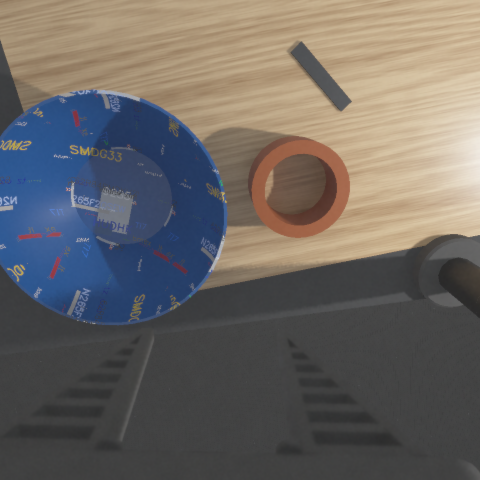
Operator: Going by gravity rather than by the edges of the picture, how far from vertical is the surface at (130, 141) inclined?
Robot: around 42 degrees
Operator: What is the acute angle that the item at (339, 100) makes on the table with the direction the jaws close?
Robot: around 45 degrees
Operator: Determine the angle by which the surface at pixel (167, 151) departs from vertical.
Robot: around 39 degrees
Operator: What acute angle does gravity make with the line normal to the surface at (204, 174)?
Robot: around 60 degrees
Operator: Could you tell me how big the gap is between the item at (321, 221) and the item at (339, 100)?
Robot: around 40 mm
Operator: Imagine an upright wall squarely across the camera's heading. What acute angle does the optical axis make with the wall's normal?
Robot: around 72 degrees
